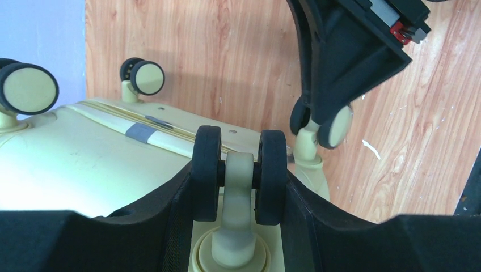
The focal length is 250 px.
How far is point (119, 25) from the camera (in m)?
0.479
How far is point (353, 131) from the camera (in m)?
0.337
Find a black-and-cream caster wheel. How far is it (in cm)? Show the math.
Pixel: (206, 170)
Opposite edges: (206, 126), (206, 221)
Apparent size = 221 - 126 = 95 px
Real size ≈ 4.7 cm
Distance = focal length * real size / apparent size = 250 * 4.7 / 95 = 12.4 cm
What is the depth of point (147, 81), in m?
0.374
